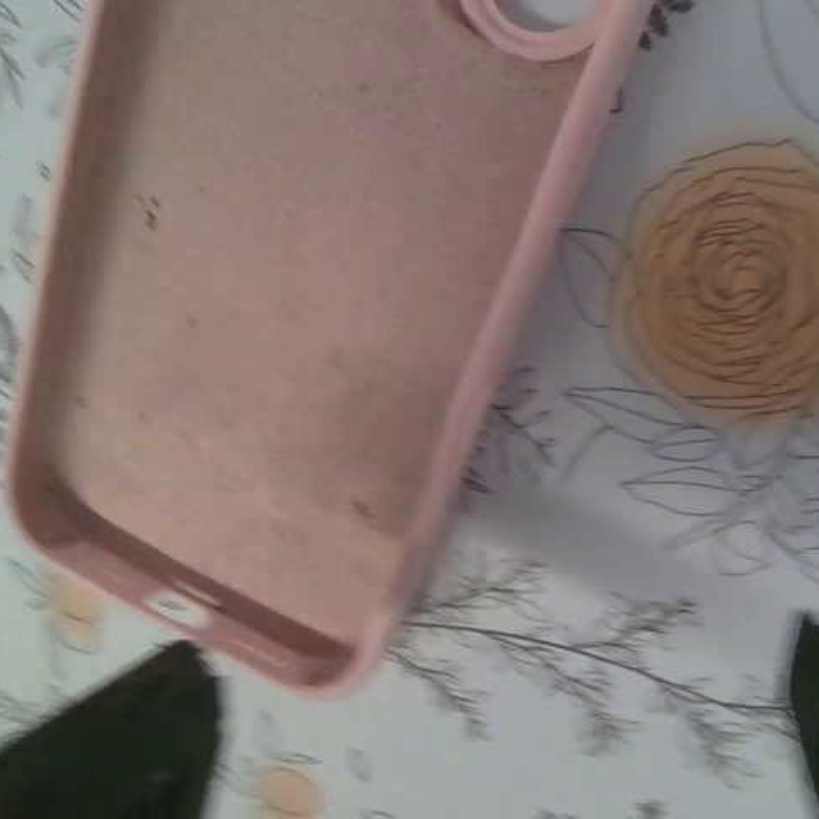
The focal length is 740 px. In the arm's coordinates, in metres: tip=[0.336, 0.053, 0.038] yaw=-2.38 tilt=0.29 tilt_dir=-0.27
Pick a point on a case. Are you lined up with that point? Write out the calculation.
Case: at (287, 309)
Where the gripper would land: (547, 581)
Offset right in the image ≈ -0.044 m
Offset up in the image ≈ 0.047 m
Image right, in the arm's axes = (cos(yaw), sin(yaw)) = (cos(-2.38), sin(-2.38)) = (-0.724, -0.690)
Image up, in the arm's axes = (-sin(yaw), cos(yaw)) = (0.690, -0.724)
Move = offset right · image right + offset up · image up = -0.044 · (-0.724, -0.690) + 0.047 · (0.690, -0.724) = (0.064, -0.004) m
Target = tip + move = (0.336, 0.053) + (0.064, -0.004) = (0.400, 0.049) m
Length of the move = √(0.064² + (-0.004)²) = 0.064 m
Lined up (within 0.02 m)? 0.064 ≥ 0.02, so no
